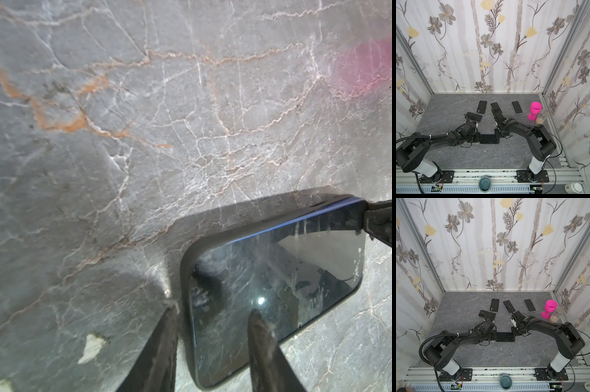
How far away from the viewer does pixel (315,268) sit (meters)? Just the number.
0.136
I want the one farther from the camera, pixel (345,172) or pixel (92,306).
pixel (345,172)
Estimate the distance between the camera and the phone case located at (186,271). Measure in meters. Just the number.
0.098
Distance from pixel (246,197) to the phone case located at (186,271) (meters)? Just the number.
0.052
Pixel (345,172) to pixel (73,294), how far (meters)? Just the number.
0.189
